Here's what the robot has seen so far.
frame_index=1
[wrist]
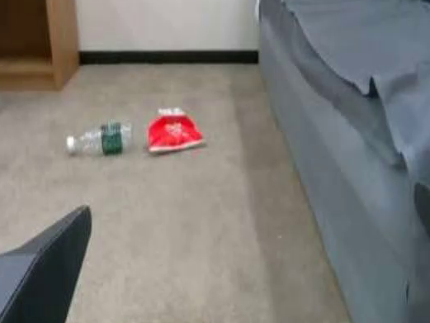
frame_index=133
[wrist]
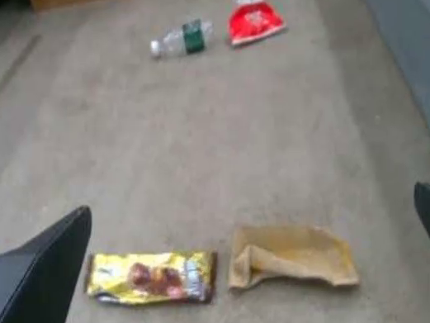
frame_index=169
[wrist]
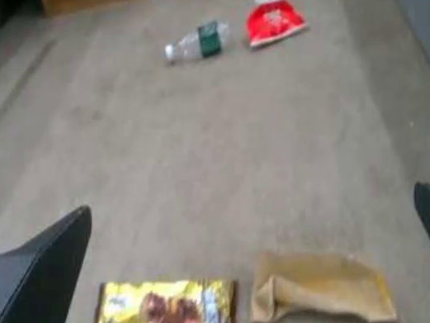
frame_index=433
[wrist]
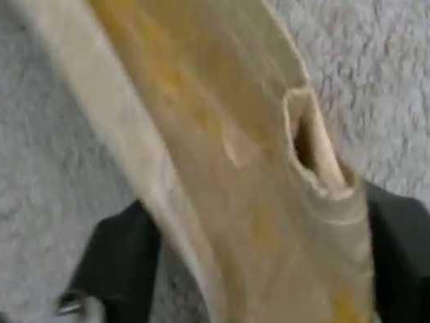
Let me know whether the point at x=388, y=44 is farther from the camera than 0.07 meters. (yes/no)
Yes
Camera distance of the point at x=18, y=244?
0.132 meters
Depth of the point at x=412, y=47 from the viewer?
0.148 meters
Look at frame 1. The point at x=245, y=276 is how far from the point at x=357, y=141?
0.293 meters
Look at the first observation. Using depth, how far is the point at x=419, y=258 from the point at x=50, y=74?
1.453 meters
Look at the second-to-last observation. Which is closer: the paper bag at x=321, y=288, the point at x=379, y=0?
The paper bag at x=321, y=288
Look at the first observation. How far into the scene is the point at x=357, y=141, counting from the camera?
0.559 meters
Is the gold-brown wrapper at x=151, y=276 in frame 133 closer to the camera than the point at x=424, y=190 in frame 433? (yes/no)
No
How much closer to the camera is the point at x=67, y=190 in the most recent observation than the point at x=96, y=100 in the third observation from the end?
0.914 meters
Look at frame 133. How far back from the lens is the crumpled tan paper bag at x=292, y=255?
0.570 meters
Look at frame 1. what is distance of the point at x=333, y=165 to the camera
0.676 meters
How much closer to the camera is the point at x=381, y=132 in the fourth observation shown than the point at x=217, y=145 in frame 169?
0.685 meters
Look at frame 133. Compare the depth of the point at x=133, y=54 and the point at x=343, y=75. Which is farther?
The point at x=133, y=54
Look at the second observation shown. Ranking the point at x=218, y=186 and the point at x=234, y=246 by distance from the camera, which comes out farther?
The point at x=218, y=186
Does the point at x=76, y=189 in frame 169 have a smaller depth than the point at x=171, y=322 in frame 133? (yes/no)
No
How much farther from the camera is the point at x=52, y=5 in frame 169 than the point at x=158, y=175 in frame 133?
0.765 meters
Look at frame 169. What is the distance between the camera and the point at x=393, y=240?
0.587 meters
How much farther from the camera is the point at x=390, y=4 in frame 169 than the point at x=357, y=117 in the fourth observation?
0.934 meters
